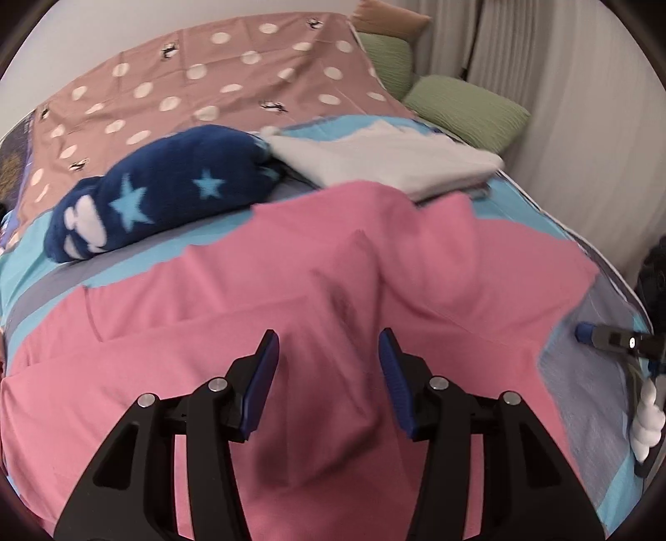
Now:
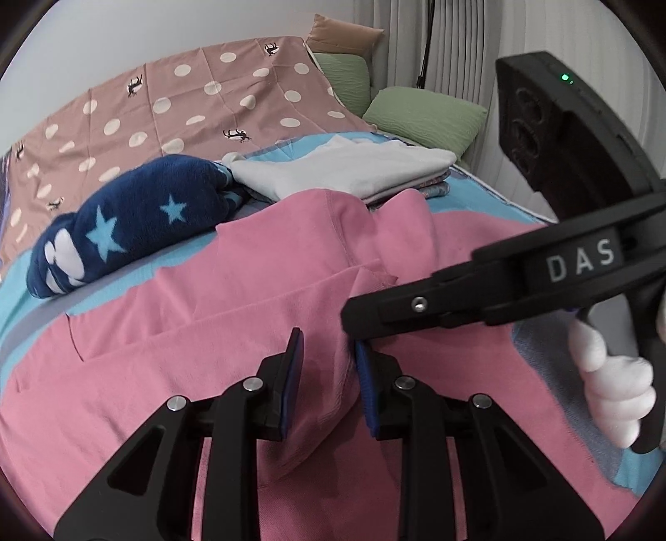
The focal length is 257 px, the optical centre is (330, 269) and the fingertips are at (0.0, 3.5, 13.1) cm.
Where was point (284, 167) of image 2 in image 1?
[326, 148]
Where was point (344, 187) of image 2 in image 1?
[392, 181]
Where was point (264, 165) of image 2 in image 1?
[307, 145]
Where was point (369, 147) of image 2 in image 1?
[417, 139]
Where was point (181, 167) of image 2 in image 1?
[219, 141]
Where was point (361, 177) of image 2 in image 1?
[411, 172]
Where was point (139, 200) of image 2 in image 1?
[171, 172]
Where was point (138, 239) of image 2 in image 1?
[167, 212]
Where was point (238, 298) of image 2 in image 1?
[275, 286]
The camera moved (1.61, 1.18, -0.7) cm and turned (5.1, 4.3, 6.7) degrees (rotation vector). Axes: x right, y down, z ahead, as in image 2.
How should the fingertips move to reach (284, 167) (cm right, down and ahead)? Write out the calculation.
Same point in image 1: (326, 148)
Lens distortion: too large to triangulate
Depth by eye ≈ 24.0 cm
Right of the camera ≈ -4.6 cm
Down from the camera ≈ -10.3 cm
Offset = (right, down, depth) - fingertips = (-4.6, -10.3, 24.0) - (0.0, 3.5, 13.1) = (-4.6, -13.8, 10.9) cm
Would the fingertips close on that exact spot? no
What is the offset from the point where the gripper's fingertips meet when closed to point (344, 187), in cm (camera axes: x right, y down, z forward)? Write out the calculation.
Same point in image 1: (392, 181)
Lens distortion: too large to triangulate
Depth by eye ≈ 20.9 cm
Right of the camera ≈ 1.2 cm
Down from the camera ≈ -7.0 cm
Offset = (right, down, depth) - fingertips = (1.2, -7.0, 20.9) - (0.0, 3.5, 13.1) = (1.2, -10.5, 7.8) cm
Would the fingertips close on that exact spot? no
